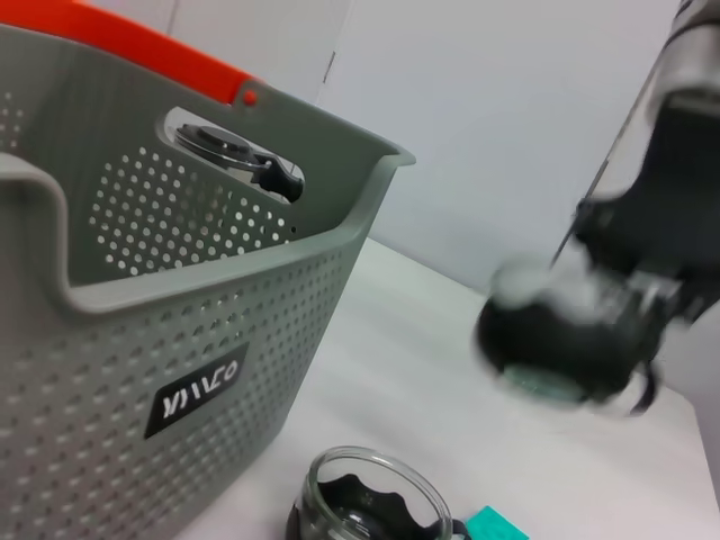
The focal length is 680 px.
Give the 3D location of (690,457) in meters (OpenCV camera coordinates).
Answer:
(0.324, 0.176, 0.664)

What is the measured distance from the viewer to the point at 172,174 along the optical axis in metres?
0.459

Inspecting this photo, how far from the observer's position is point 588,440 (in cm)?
60.8

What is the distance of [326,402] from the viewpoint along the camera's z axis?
0.498 metres

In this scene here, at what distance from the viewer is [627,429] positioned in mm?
666

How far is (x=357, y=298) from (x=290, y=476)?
13.00 inches

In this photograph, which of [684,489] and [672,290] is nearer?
[672,290]

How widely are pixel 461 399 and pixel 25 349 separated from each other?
461 mm

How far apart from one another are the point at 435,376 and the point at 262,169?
0.237 meters

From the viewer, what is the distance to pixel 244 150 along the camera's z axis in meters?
0.593

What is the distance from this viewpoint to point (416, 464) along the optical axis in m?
0.468

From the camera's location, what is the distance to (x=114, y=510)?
24.2cm

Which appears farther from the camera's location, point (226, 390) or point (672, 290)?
point (672, 290)

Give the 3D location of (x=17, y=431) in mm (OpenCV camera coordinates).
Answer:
(-87, 41, 180)

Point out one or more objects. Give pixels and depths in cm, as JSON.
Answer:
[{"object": "teacup", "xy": [365, 500], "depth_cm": 37.1}]

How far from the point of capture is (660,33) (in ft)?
2.605

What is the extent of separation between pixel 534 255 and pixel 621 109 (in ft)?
0.667

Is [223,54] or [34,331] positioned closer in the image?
[34,331]
